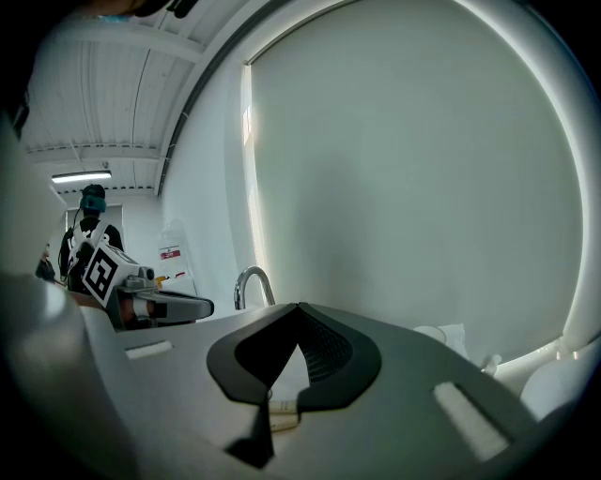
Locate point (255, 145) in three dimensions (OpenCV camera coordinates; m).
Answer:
(-0.242, -0.480, 0.657)

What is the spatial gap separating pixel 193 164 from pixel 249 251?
89.4cm

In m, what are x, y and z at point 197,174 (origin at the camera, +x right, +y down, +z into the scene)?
(-0.745, -0.440, 0.834)

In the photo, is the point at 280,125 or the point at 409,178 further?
the point at 280,125

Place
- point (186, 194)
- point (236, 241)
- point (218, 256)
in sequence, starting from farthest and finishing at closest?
point (186, 194), point (218, 256), point (236, 241)

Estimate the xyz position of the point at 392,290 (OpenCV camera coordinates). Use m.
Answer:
(0.294, 0.177, 0.400)

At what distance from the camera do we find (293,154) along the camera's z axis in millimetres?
547

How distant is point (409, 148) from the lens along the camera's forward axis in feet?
1.069

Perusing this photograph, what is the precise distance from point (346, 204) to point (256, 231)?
44.4 cm

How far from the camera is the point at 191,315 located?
14.2 centimetres

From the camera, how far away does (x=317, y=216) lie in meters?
0.526

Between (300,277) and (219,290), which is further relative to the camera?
(219,290)

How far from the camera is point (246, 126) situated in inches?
26.36

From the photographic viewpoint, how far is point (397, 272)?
389mm

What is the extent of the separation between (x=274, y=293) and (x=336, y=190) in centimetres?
56.7

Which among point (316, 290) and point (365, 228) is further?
point (316, 290)

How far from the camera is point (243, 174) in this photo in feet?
2.145

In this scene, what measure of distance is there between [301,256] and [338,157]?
40.7cm

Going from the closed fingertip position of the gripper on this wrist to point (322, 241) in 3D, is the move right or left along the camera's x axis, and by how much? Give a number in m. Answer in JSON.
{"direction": "right", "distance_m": 0.085}

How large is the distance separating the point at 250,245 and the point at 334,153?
1.760ft

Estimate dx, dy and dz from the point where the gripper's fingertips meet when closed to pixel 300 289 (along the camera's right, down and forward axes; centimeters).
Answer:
(0.0, 18.0, 49.1)

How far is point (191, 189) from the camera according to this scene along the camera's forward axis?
92.4cm

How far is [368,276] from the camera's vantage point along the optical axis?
0.442 metres

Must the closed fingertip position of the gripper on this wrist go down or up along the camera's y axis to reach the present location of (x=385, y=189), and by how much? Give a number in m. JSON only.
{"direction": "up", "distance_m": 0.196}

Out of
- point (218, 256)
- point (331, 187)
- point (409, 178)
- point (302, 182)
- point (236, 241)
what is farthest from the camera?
point (218, 256)

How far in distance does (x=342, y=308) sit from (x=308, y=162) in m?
0.583

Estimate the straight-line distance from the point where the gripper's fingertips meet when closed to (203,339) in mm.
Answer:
69
